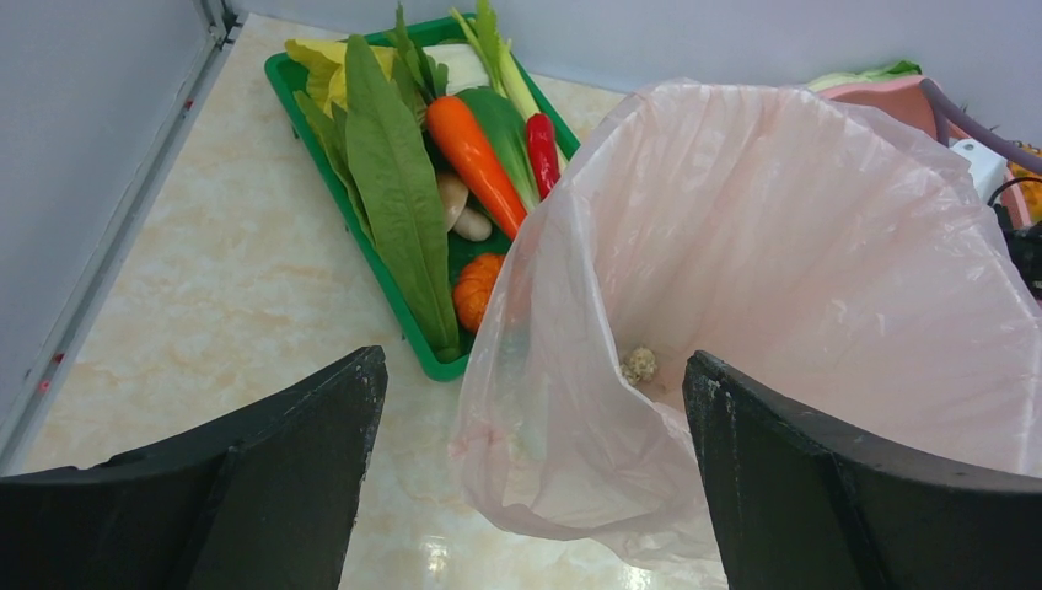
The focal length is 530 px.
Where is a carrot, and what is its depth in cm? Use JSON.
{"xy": [454, 128], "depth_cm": 46.7}
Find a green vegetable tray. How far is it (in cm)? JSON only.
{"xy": [288, 74], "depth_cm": 51.8}
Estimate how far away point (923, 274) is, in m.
0.273
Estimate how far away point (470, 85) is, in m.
0.533
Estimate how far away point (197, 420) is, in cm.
41.3
